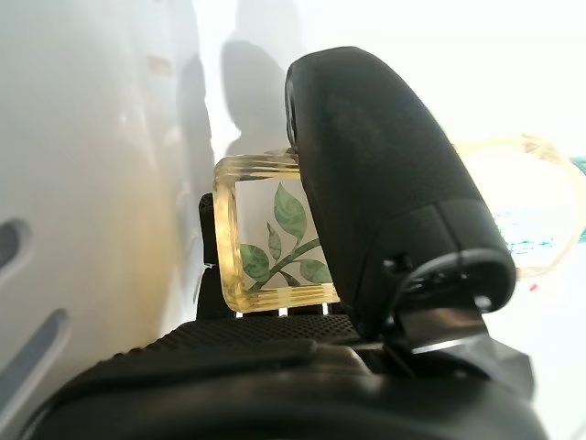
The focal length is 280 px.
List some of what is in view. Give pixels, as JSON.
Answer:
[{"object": "bottle", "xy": [266, 238]}]

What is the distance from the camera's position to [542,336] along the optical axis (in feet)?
0.824
